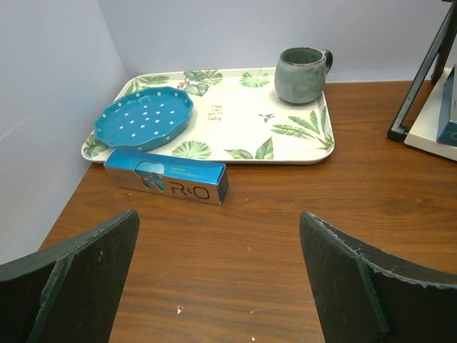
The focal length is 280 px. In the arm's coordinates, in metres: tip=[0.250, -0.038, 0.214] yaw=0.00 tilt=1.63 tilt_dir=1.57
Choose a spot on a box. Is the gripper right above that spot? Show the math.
Box: pixel (196, 180)
Going straight down, the gripper lands at: (245, 332)
Gap right in the image ~ -0.058 m
Gap up in the image ~ 0.177 m
Image right, in the arm's axes = (cos(yaw), sin(yaw)) = (cos(0.00), sin(0.00)) = (1.000, 0.000)
Image up, in the arm's axes = (-sin(yaw), cos(yaw)) = (0.000, 1.000)
Move = gap right * image right + gap up * image up = -0.058 * (1.000, 0.000) + 0.177 * (0.000, 1.000) = (-0.058, 0.177) m
New position = tip + move = (0.250, -0.038) + (-0.058, 0.177) = (0.192, 0.139) m
Distance to move = sqrt((-0.058)**2 + 0.177**2) = 0.186 m
Lined up (within 0.02 m)? 0.186 >= 0.02, so no
